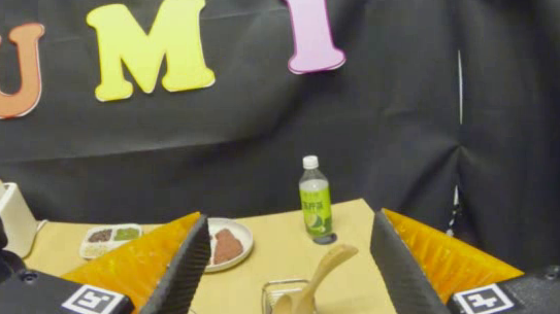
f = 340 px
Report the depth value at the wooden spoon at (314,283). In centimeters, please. 42.3
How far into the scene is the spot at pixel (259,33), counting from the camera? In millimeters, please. 841
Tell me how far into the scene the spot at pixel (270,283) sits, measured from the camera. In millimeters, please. 473
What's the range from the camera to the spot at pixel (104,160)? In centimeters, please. 87.4
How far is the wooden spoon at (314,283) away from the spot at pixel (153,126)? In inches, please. 26.4
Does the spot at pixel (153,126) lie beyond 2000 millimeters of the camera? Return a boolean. False
